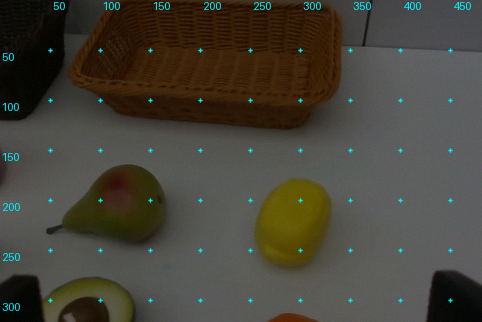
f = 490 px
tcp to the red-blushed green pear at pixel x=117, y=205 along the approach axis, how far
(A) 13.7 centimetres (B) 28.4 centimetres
(B)
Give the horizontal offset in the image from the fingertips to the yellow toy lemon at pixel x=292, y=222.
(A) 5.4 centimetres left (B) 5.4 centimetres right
(B)
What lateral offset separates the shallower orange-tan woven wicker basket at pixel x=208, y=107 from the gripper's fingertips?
1.9 centimetres left
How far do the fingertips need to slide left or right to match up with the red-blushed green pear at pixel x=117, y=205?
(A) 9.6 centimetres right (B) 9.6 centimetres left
(B)
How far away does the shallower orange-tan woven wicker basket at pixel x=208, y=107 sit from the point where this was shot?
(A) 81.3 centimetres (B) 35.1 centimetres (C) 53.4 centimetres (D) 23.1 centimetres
(C)
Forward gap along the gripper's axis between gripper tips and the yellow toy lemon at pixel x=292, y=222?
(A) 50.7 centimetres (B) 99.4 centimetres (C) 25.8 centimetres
(C)
